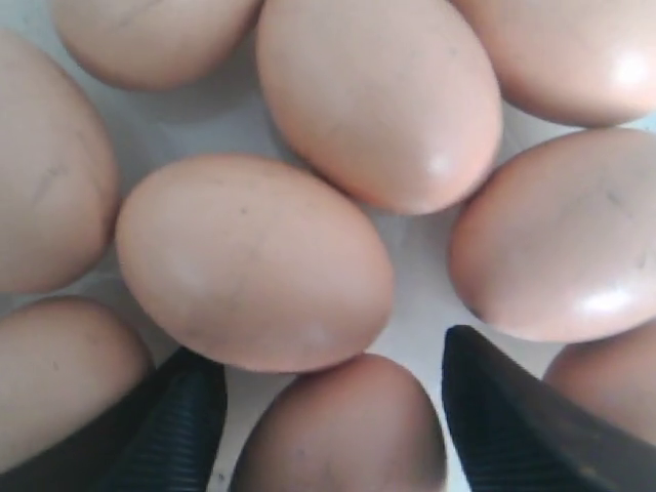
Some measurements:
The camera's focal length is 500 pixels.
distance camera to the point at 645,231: 0.090 m
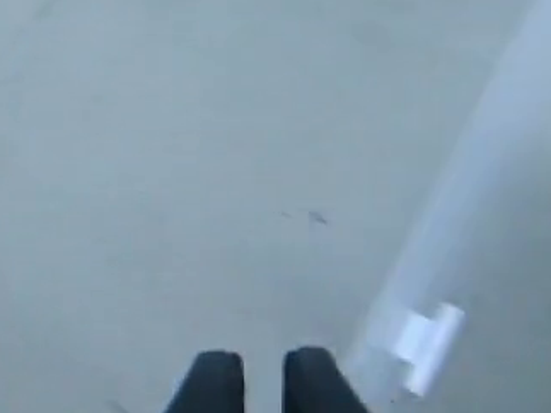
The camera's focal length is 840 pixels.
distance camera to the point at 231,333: 0.313 m
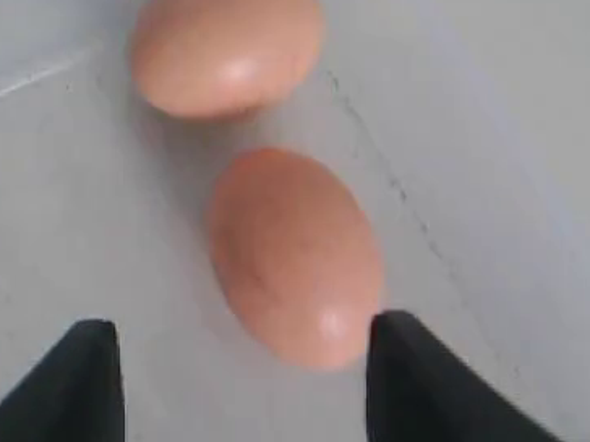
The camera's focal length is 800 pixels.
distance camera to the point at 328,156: 0.257 m
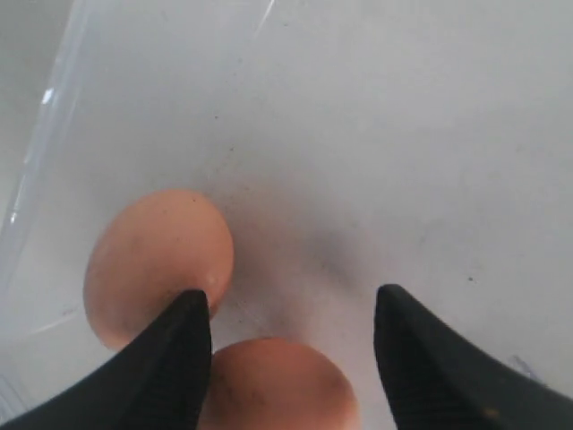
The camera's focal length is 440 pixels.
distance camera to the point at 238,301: 0.159 m
